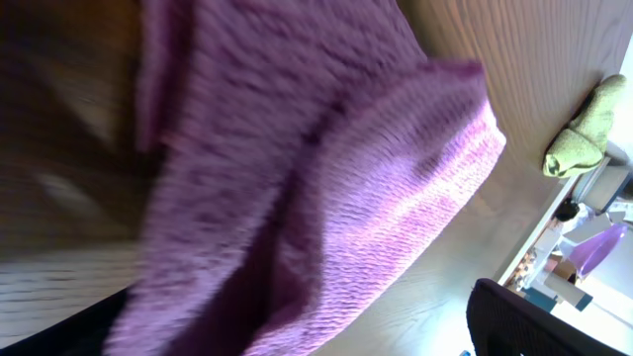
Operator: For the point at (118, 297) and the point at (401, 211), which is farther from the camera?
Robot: the point at (401, 211)
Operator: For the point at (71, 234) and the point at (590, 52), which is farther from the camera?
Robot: the point at (590, 52)
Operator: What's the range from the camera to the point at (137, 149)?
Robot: 3.4 in
